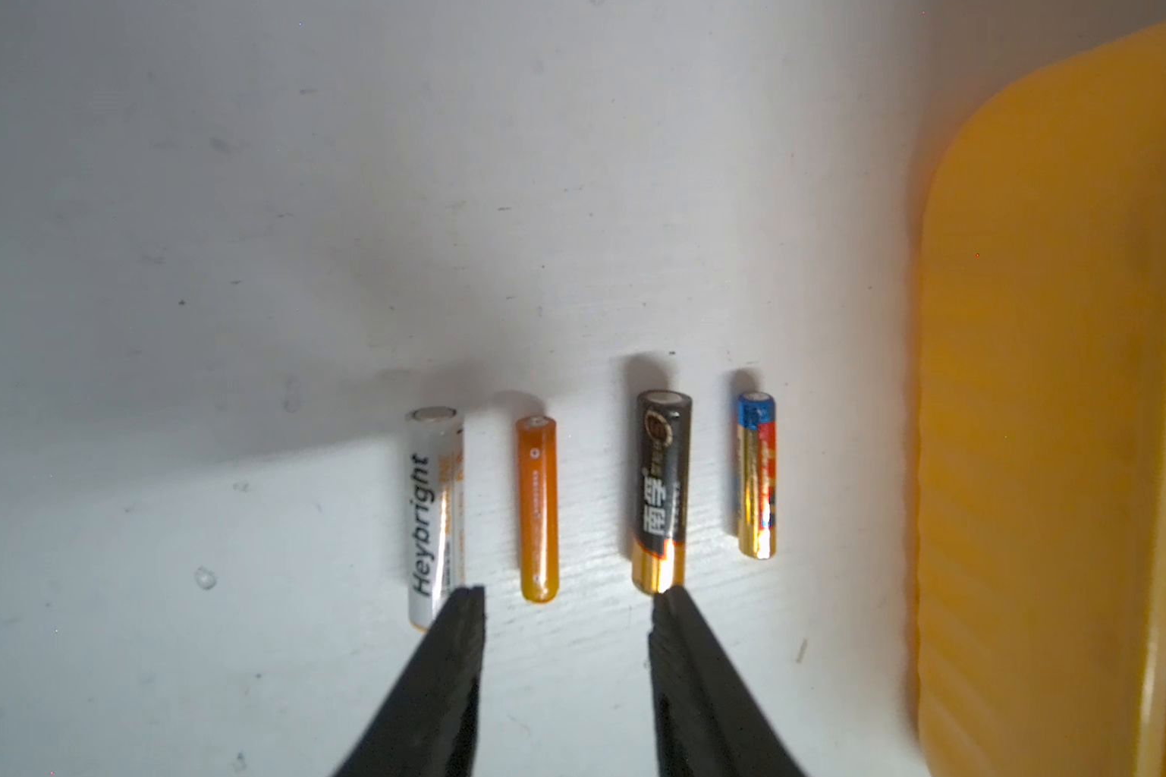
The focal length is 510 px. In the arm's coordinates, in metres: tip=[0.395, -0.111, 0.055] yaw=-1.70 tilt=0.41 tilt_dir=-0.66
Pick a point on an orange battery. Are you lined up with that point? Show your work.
Orange battery: at (537, 504)
Where the gripper would land: (544, 518)
Offset right in the picture ≈ -0.002 m
Offset up in the picture ≈ 0.004 m
Picture right, in the arm's axes = (cos(yaw), sin(yaw)) = (cos(-1.70), sin(-1.70)) = (-0.129, -0.992)
Picture up, in the arm's axes = (-sin(yaw), cos(yaw)) = (0.992, -0.129)
Move = offset right × picture right + offset up × picture up = -0.002 × (-0.129, -0.992) + 0.004 × (0.992, -0.129) = (0.004, 0.001) m
Target = tip + move = (0.395, -0.111) + (0.004, 0.001) = (0.399, -0.110) m
Length of the move = √(0.004² + 0.001²) = 0.004 m
Lined up (within 0.02 m)? 0.004 < 0.02, so yes
